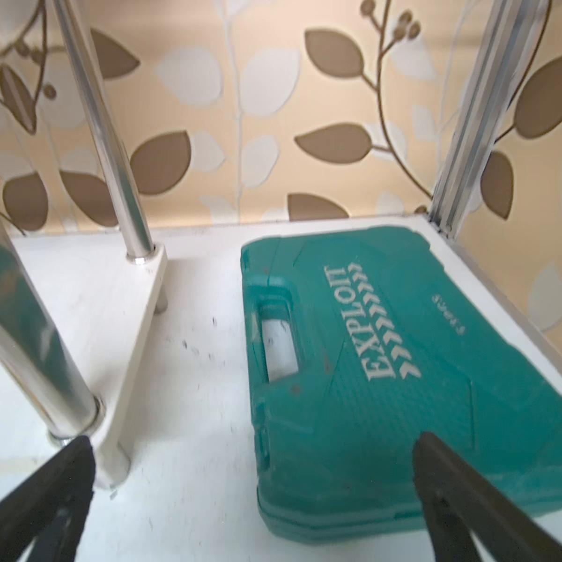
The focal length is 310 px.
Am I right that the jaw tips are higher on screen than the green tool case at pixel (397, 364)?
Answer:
No.
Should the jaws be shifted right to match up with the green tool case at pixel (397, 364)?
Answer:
Yes
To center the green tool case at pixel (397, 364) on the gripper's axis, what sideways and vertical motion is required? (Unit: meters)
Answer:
Go 0.096 meters to the right and 0.050 meters down.
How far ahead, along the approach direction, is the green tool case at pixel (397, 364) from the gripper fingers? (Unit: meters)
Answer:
Estimated 0.097 meters.
